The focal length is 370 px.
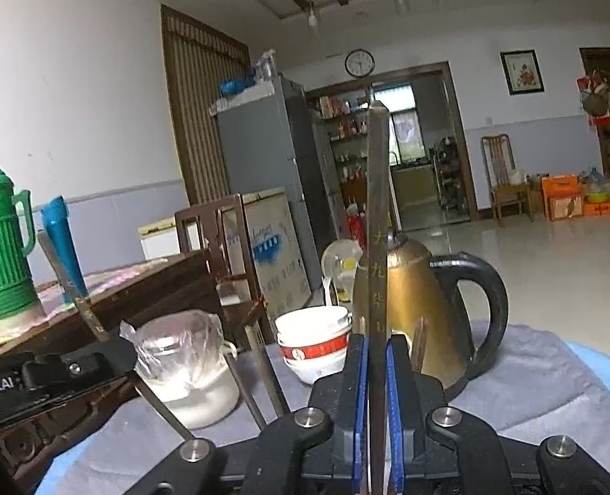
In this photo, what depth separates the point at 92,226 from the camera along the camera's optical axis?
1723mm

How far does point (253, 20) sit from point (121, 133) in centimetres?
224.7

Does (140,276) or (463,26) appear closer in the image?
(140,276)

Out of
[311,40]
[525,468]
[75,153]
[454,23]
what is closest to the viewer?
[525,468]

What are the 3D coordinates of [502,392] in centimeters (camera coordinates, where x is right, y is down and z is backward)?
(25.0, 19.2, -40.6)

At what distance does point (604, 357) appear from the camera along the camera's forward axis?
0.38 meters

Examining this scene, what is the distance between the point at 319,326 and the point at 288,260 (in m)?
2.04

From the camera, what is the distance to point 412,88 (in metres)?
4.33

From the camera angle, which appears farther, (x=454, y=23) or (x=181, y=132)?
(x=454, y=23)

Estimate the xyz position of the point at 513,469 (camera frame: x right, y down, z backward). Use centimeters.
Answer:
(4.2, 4.8, -5.9)

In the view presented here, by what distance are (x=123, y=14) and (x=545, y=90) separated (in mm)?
4541

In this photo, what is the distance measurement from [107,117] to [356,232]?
2990 mm

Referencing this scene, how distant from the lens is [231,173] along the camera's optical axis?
120.68 inches

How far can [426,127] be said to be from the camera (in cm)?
445.2

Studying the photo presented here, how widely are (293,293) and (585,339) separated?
182.8cm

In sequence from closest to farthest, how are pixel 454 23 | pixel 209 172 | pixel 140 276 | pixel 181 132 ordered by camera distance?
pixel 140 276
pixel 181 132
pixel 209 172
pixel 454 23

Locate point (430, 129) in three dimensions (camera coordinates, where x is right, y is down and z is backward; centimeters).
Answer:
(159.0, -154.2, -444.0)

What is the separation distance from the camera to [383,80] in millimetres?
4234

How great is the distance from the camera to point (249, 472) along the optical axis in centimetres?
6.4

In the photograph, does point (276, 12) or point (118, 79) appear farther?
point (276, 12)

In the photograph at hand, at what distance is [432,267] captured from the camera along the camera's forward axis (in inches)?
16.94

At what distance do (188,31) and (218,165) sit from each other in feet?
4.09

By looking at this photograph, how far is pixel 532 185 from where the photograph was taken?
362.1 cm
